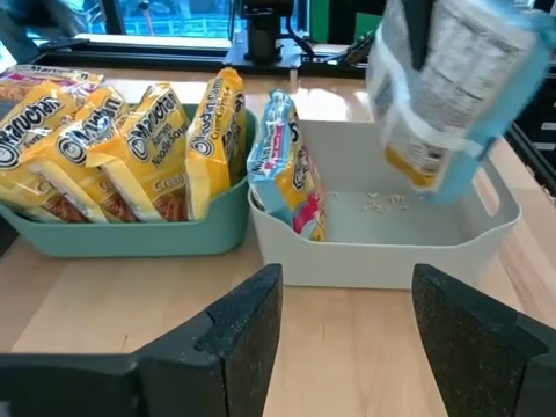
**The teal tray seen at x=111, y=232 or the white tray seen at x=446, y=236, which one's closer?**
the teal tray

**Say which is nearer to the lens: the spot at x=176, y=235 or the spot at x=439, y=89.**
the spot at x=439, y=89

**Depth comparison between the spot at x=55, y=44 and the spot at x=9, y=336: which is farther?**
the spot at x=55, y=44

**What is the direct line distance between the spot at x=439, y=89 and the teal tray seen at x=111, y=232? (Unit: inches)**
9.9 in

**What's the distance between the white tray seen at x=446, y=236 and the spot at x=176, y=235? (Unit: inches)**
9.6 in

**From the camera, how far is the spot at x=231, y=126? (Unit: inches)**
11.7 in

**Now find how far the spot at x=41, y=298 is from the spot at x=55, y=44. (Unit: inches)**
22.1 in

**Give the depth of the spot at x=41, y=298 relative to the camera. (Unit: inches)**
12.0 in

